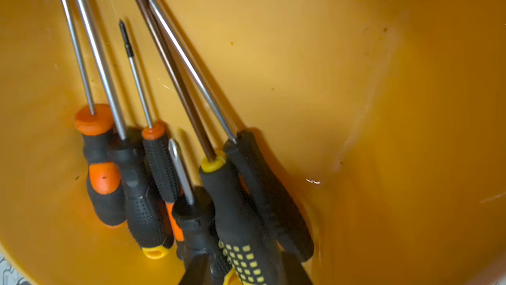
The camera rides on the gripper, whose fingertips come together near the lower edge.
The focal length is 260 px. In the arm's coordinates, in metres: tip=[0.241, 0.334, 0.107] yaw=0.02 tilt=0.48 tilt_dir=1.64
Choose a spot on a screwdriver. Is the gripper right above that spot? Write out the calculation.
Screwdriver: at (194, 213)
Where the gripper would land: (247, 228)
Offset right in the picture ≈ -0.029 m
Offset up in the picture ≈ 0.005 m
Picture right, in the arm's axes = (cos(yaw), sin(yaw)) = (cos(0.02), sin(0.02)) = (1.000, 0.020)
Picture up, in the arm's axes = (-sin(yaw), cos(yaw)) = (-0.020, 1.000)
Move = offset right * picture right + offset up * picture up = -0.029 * (1.000, 0.020) + 0.005 * (-0.020, 1.000) = (-0.029, 0.004) m
Target = tip + move = (0.241, 0.334) + (-0.029, 0.004) = (0.212, 0.338) m
Distance to move = sqrt((-0.029)^2 + 0.004^2) = 0.029 m
Lined up (within 0.02 m)? 0.029 >= 0.02, so no
